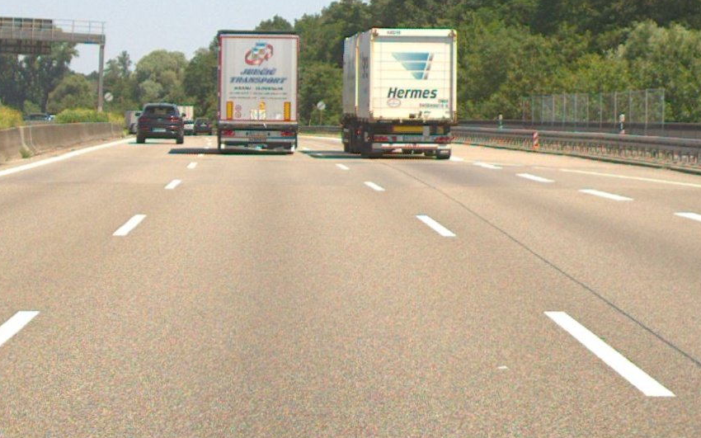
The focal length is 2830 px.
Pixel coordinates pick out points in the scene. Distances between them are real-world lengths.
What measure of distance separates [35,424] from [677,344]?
234 inches

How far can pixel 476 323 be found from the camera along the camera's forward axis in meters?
19.7

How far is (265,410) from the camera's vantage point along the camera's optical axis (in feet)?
46.3

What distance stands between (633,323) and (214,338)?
128 inches

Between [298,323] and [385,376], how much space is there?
3.78 m

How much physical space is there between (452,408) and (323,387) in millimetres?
1200

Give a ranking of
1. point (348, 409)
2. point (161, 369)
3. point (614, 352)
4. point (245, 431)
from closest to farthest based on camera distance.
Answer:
point (245, 431)
point (348, 409)
point (161, 369)
point (614, 352)

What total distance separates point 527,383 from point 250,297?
22.0 ft

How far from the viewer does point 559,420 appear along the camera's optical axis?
13.8 meters

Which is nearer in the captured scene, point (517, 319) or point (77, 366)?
point (77, 366)

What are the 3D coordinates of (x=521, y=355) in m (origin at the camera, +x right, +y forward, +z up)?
(1.04, 17.28, -0.82)

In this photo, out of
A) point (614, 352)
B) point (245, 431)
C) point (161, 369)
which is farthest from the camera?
point (614, 352)

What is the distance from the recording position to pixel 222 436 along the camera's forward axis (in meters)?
13.1

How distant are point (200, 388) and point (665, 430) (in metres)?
2.92

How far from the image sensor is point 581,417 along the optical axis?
14.0 meters

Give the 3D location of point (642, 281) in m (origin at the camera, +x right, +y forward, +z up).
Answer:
(2.53, 24.52, -0.54)

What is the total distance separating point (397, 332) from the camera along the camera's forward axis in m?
18.8

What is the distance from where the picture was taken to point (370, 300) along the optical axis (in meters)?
21.6

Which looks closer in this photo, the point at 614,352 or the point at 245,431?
the point at 245,431

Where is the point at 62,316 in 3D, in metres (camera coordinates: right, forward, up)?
(-2.05, 20.15, -0.69)

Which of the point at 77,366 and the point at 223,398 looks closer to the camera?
the point at 223,398

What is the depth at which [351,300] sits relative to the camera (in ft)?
71.1

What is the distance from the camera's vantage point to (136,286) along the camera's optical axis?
23342mm
